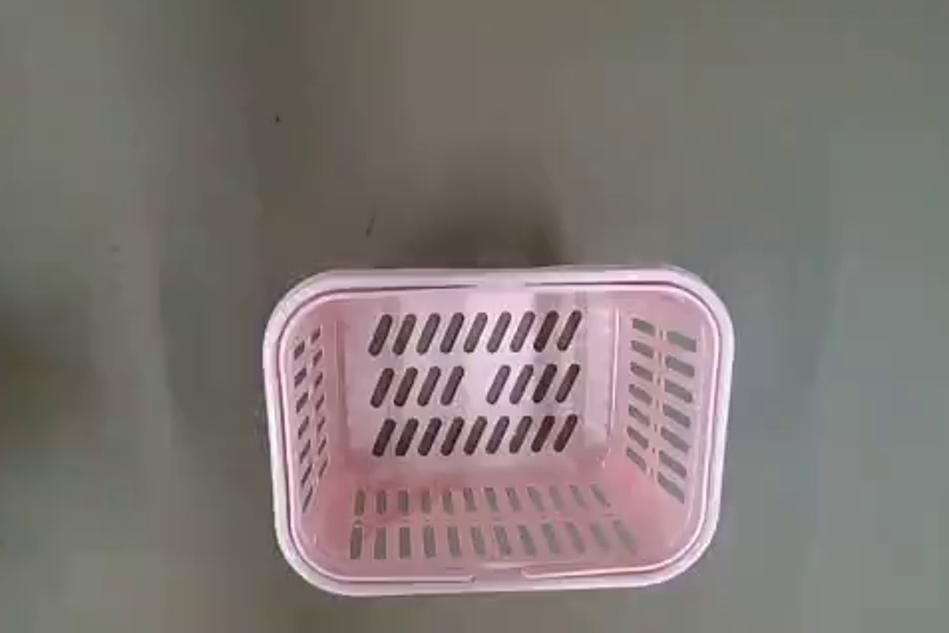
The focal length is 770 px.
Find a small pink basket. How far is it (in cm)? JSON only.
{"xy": [482, 430], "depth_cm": 61.7}
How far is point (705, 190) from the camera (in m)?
0.570
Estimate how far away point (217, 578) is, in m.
0.647
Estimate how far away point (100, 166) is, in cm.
55.9
